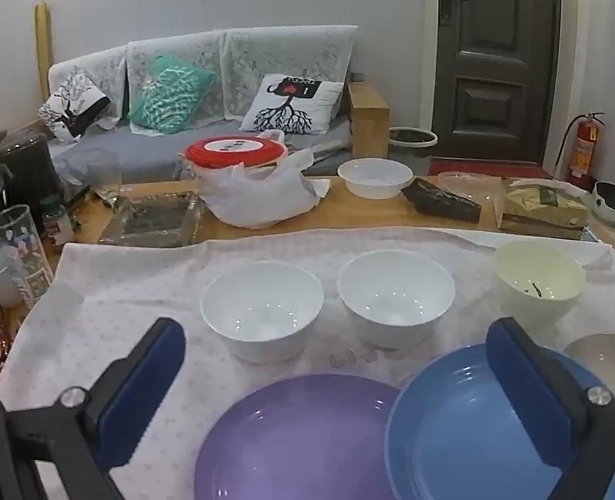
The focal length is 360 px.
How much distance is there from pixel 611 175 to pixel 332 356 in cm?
210.0

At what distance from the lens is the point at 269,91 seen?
149.7cm

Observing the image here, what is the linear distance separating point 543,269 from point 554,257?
0.02 metres

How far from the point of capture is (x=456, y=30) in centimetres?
164.6

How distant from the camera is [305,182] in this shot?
547 millimetres

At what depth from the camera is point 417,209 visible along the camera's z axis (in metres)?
0.59

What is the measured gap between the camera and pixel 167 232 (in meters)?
0.48

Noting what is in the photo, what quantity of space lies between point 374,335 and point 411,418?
0.10m

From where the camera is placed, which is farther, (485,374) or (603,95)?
(603,95)

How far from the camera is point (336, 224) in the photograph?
22.43 inches

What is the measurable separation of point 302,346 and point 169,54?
1.75 meters

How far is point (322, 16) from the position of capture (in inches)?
59.20

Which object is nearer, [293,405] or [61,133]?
[293,405]

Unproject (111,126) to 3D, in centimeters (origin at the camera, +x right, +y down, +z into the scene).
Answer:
(-109.6, -64.4, 167.5)

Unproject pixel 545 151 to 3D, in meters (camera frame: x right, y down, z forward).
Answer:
(1.604, -0.633, 1.955)

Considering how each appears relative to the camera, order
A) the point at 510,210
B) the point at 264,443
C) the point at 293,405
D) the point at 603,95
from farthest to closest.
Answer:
the point at 603,95
the point at 510,210
the point at 293,405
the point at 264,443

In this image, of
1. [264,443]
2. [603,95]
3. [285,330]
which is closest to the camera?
[264,443]

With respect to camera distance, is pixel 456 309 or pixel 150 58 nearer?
pixel 456 309

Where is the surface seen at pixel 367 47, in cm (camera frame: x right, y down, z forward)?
(29.0, -101.8, 157.9)

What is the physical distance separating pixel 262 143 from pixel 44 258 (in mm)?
400

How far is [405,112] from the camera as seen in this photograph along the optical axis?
1760 millimetres

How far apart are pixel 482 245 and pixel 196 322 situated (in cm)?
40.7

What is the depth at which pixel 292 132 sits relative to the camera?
4.701ft
